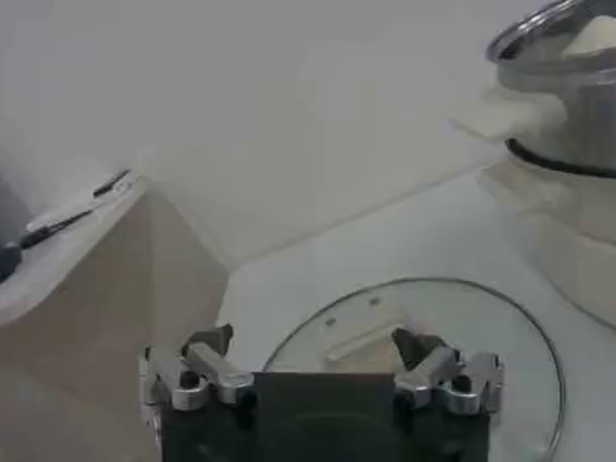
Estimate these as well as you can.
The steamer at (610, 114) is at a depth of 0.237m.
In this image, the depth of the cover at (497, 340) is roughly 0.371m.
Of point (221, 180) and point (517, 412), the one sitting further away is point (221, 180).
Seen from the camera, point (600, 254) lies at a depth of 0.303m.
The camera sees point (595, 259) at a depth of 0.309m.
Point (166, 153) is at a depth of 0.654m.
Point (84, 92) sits 0.613m from the camera.
